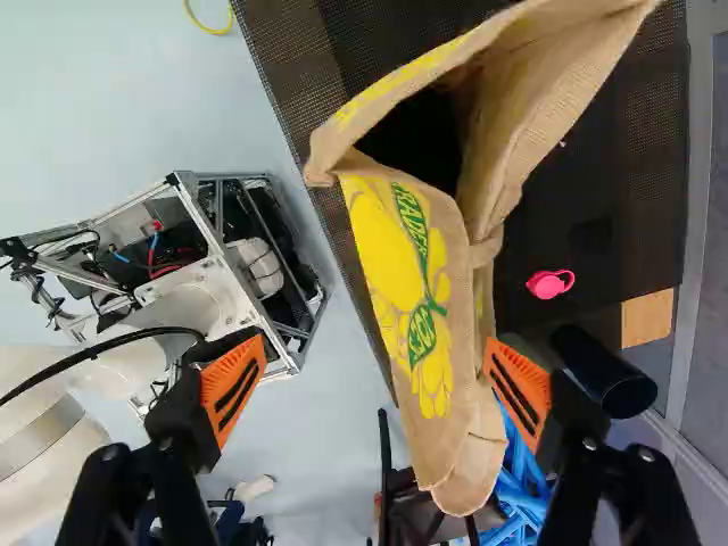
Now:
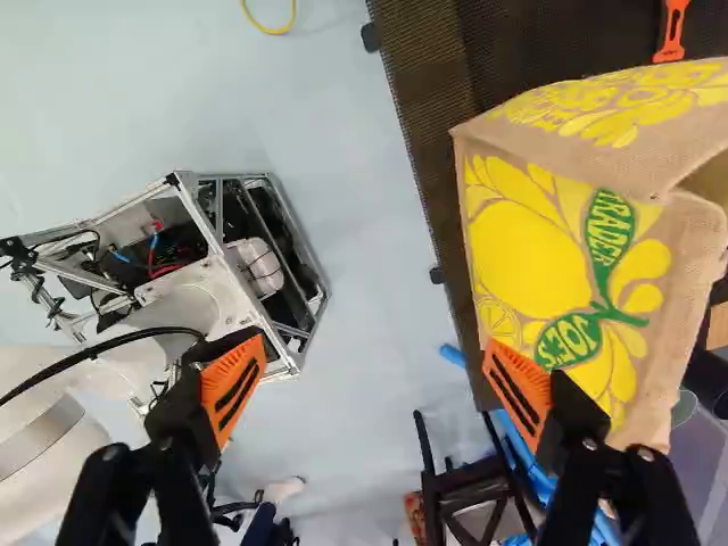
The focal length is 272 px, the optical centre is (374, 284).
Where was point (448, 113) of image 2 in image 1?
[325, 107]
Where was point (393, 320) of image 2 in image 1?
[351, 318]
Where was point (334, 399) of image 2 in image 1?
[299, 398]
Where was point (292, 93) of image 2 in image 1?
[239, 93]
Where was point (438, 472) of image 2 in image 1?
[407, 471]
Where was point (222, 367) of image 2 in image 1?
on the gripper
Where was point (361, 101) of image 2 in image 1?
hidden
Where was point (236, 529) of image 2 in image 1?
hidden
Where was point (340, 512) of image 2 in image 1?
[312, 511]
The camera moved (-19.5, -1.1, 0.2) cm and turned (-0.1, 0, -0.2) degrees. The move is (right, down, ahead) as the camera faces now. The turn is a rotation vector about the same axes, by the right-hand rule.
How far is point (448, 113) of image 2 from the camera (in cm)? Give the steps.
Same point in image 1: (325, 107)
Lens distortion: small
Corrected for the turn = (325, 107) rotated by (0.1, 0, 0.2) degrees = (326, 106)
Parallax in x = 326 - 448 = -122 px
Pixels from centre = 326 - 374 = -48 px
Depth = (focal length × move right - pixels from centre × move ahead) / parallax = (272 × (-19.5) - (-48) × 0.2) / (-122) = (-5304 - (-9.6)) / (-122) = -5294.4 / (-122) = 43.4 cm
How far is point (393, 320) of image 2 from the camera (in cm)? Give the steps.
Same point in image 1: (351, 318)
Lens distortion: small
Corrected for the turn = (351, 318) rotated by (0.1, 0, 0.2) degrees = (351, 317)
Parallax in x = 351 - 393 = -42 px
Pixels from centre = 351 - 374 = -23 px
Depth = (focal length × move right - pixels from centre × move ahead) / parallax = (272 × (-19.5) - (-23) × 0.2) / (-42) = (-5304 - (-4.6)) / (-42) = -5299.4 / (-42) = 126.2 cm
